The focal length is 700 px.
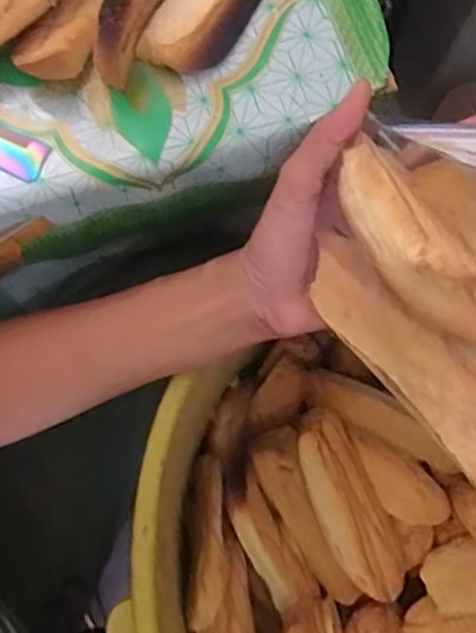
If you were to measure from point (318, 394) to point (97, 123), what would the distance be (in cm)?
31.3

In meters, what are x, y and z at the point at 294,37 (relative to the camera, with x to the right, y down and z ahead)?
(0.031, -0.148, 0.354)

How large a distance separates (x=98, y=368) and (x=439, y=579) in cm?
31.1

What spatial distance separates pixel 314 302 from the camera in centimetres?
35.0

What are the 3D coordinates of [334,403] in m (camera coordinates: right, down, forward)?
(0.075, 0.066, 0.569)

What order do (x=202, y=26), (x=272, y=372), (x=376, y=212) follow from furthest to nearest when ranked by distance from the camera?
(x=272, y=372)
(x=202, y=26)
(x=376, y=212)

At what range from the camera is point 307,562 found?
0.560 m

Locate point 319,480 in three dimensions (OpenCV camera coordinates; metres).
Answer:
(0.057, 0.114, 0.523)

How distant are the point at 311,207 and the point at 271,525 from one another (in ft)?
0.936

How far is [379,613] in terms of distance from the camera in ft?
1.843

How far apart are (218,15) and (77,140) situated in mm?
98

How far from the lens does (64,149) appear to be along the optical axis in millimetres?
340

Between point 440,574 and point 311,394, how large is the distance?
153 millimetres

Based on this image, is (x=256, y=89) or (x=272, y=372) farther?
(x=272, y=372)

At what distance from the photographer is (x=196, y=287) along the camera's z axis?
1.197 ft

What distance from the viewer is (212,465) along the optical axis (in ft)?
1.718

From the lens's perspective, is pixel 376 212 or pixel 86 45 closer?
pixel 376 212

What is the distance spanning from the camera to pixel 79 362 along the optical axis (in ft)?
1.237

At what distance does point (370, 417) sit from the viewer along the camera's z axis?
558 mm

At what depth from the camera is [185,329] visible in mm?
369

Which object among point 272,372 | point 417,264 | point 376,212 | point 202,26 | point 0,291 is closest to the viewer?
point 417,264

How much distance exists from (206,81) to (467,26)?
1.854ft

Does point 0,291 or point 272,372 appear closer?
point 0,291
